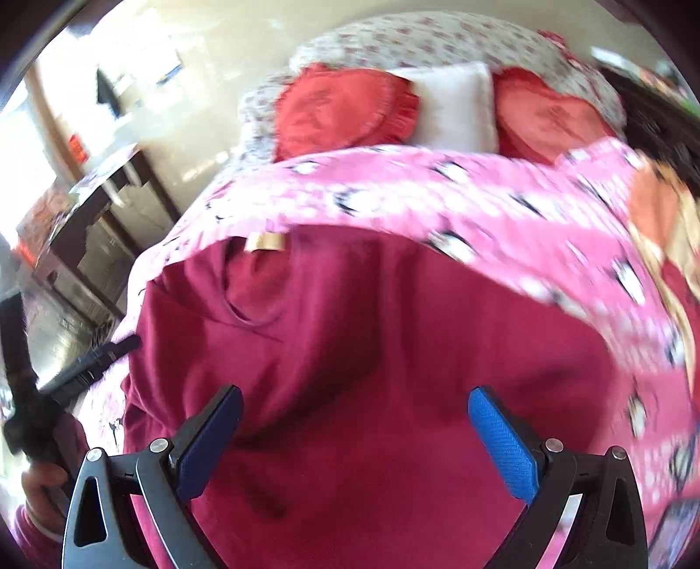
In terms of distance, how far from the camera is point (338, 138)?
51.8 cm

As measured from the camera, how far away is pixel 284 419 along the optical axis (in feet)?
0.650

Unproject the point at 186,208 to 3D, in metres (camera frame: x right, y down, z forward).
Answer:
(-1.103, -0.681, 1.461)

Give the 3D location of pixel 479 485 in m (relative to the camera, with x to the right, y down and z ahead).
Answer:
(0.085, 0.116, 0.138)

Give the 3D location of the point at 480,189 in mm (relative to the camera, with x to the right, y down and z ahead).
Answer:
(134, -127, 238)

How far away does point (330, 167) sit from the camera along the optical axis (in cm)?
31.7

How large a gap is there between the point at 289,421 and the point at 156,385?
0.158m

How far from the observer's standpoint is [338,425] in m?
0.191

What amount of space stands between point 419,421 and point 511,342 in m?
0.083

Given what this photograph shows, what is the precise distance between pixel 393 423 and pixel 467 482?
0.225 ft

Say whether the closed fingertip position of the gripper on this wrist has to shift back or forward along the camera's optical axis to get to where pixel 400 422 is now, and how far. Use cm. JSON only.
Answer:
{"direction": "forward", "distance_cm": 4.7}

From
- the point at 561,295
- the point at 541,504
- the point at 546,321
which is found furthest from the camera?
the point at 561,295

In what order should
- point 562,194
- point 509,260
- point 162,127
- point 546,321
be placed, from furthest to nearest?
point 162,127 → point 562,194 → point 509,260 → point 546,321

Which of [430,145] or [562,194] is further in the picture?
[430,145]

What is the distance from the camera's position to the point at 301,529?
0.142 meters

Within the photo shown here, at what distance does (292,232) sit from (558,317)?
23.9cm

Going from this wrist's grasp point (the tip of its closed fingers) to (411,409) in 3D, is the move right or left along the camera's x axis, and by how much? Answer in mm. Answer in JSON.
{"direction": "right", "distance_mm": 40}

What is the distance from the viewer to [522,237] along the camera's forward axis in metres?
0.195

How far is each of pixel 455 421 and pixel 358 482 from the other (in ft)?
0.261

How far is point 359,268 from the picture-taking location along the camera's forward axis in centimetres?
21.3

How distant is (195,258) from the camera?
295 mm

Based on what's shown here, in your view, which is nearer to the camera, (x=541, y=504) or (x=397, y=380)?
(x=541, y=504)

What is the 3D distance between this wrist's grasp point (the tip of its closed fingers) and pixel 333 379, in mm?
75

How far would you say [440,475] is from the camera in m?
0.149

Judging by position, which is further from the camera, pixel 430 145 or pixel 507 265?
pixel 430 145

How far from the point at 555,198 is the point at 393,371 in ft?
0.802

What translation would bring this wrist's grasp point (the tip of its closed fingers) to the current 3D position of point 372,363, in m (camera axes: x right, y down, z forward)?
(0.014, 0.003, 0.073)
